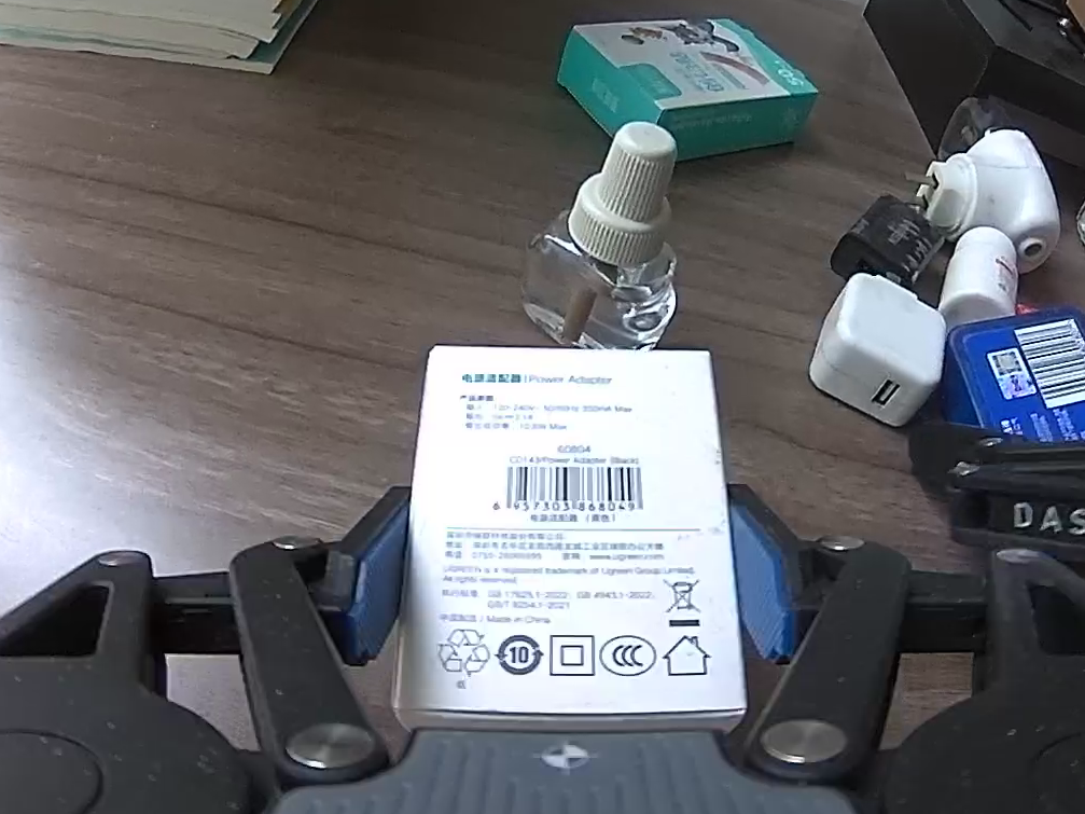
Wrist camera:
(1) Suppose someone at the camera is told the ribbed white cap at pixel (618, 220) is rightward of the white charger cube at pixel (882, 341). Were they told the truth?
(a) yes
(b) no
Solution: b
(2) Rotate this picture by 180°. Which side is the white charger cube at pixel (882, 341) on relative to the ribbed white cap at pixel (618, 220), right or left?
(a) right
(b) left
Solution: b
